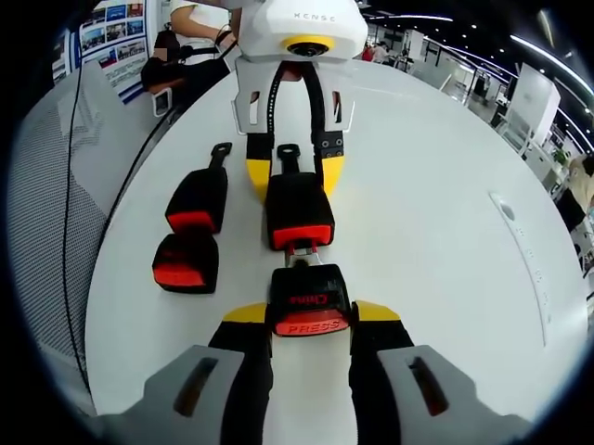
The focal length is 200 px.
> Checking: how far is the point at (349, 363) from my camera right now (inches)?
Estimated at 4.1 inches.
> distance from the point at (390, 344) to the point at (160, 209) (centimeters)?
~24.1 centimeters
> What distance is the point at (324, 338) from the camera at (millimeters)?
Maybe 116 millimeters.
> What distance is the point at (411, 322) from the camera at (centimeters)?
That's 12.1 centimeters.
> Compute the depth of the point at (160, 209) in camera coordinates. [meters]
Around 0.181 meters.
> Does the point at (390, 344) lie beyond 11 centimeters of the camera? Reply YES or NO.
NO
